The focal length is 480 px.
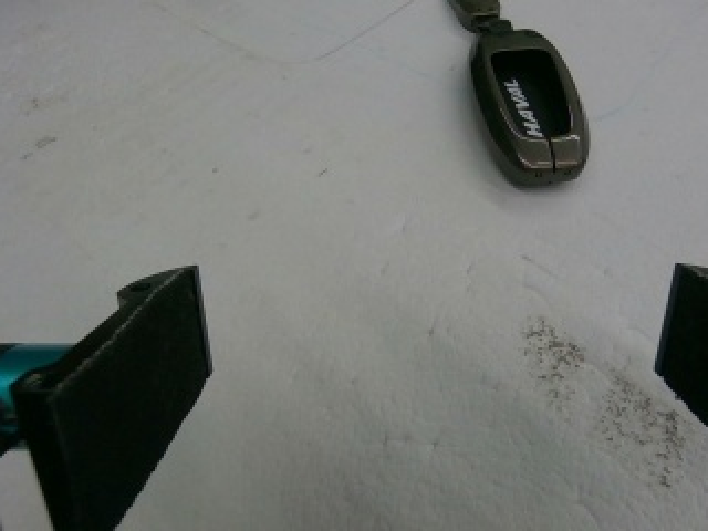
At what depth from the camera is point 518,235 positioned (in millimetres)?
165

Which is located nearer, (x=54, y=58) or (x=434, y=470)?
(x=434, y=470)

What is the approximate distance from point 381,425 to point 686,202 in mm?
135

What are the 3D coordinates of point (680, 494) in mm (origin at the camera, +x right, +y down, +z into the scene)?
(81, 57, 115)

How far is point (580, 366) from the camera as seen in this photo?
5.35 inches

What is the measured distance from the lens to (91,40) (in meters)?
0.264

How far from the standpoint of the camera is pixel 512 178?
178 mm

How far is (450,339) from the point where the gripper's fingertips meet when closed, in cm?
3.9

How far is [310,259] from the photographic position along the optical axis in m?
0.166

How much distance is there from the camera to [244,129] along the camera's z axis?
21.0cm

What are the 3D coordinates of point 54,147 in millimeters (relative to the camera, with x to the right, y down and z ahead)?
(-129, -51, 214)

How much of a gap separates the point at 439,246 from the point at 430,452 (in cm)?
6.9

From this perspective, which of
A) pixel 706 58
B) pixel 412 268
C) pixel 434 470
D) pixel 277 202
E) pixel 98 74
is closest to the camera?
pixel 434 470

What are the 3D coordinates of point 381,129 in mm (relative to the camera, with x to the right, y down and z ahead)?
(12, -57, 203)

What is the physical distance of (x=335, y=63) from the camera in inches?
9.20

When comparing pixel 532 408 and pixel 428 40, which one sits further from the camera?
pixel 428 40

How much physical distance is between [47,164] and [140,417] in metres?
0.178

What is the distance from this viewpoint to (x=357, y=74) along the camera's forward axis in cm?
22.7

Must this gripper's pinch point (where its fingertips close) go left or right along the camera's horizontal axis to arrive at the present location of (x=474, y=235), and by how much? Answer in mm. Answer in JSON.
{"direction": "right", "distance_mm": 27}

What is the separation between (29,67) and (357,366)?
0.239m

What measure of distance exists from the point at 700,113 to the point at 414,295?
150 mm

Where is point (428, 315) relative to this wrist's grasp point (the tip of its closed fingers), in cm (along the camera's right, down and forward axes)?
(0.8, 0.9, 3.9)

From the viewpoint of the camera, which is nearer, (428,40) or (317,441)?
(317,441)

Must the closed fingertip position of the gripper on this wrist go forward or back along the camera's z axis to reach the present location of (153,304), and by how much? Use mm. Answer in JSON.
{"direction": "back", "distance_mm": 35}

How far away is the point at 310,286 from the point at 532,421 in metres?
0.079

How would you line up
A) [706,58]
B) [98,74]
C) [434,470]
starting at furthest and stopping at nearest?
[98,74]
[706,58]
[434,470]

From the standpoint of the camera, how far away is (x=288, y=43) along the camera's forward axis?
0.247 m
